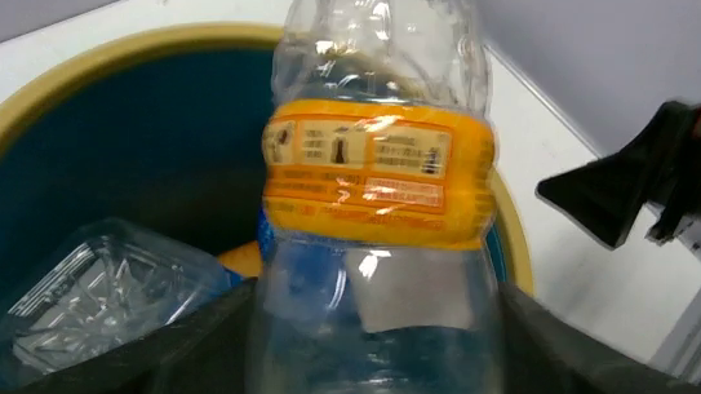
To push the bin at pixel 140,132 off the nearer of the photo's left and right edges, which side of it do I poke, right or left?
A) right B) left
A
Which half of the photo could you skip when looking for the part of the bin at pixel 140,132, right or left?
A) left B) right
B
